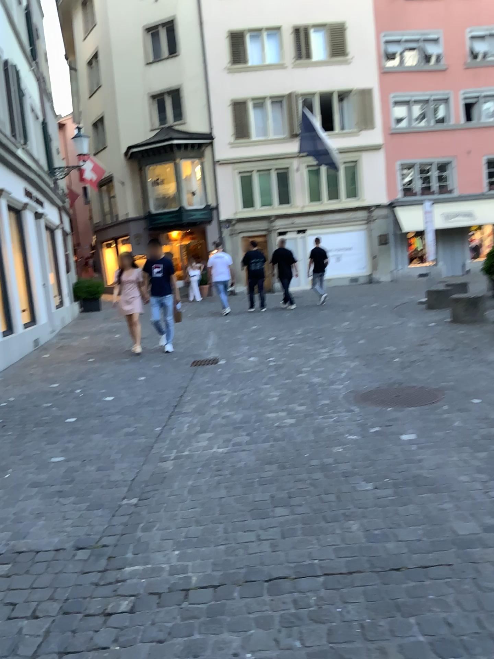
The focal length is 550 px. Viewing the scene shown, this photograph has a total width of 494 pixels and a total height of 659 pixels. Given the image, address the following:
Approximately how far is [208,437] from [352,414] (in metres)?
1.12

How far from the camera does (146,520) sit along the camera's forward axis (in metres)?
2.80

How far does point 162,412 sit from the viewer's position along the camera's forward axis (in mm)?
4836

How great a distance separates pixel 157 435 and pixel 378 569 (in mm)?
2392

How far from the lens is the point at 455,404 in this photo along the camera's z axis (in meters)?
4.22

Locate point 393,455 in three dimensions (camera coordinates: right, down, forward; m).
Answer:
(0.88, 0.80, 3.29)

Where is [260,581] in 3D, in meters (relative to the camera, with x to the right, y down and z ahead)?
(0.05, 1.01, 2.14)

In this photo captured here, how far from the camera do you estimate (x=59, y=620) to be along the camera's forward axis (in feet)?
6.81

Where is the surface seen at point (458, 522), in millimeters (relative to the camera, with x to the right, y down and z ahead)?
(943, 890, 2447)

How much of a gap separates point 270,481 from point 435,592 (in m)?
1.26

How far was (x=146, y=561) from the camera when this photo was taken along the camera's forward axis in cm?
241

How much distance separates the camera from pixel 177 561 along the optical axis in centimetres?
238

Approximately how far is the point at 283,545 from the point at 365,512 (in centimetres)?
47

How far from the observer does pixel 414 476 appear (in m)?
2.96

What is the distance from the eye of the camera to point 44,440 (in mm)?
4270

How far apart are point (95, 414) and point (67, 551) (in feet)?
7.79

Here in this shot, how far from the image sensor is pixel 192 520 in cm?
274
